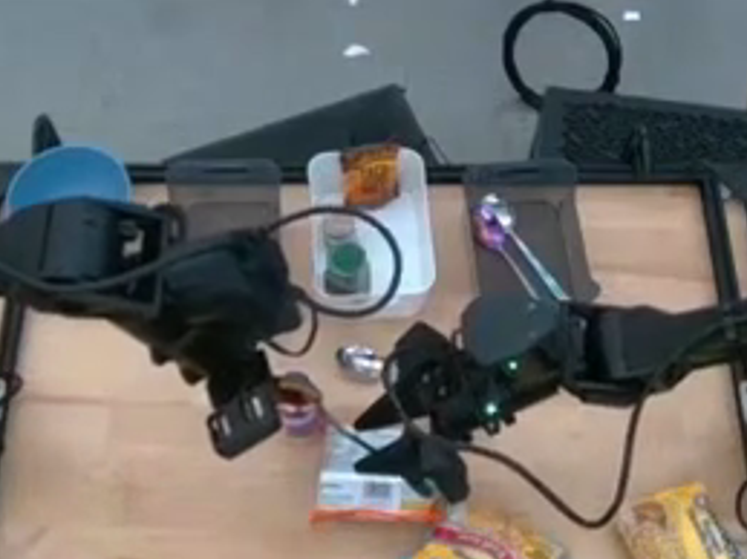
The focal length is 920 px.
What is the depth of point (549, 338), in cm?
71.9
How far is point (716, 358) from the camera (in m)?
0.73
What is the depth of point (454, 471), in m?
0.74
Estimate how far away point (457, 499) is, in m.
0.76
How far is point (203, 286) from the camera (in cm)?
61.6
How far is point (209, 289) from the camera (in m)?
0.62
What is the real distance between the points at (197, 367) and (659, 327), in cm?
36.8
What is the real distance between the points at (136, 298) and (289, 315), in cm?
13.5
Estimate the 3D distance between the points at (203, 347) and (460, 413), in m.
0.23
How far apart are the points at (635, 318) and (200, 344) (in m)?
0.35
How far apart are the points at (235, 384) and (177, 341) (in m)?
0.07
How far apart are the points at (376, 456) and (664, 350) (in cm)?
25.8
